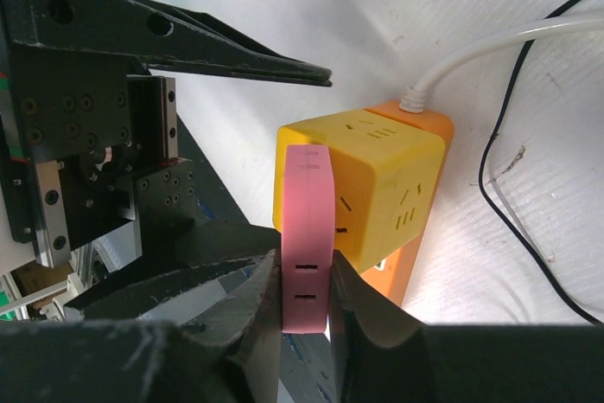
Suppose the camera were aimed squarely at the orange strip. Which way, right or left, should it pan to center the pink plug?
left
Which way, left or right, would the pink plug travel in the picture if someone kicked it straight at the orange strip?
right
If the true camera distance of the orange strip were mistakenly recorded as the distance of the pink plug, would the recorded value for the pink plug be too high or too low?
too high
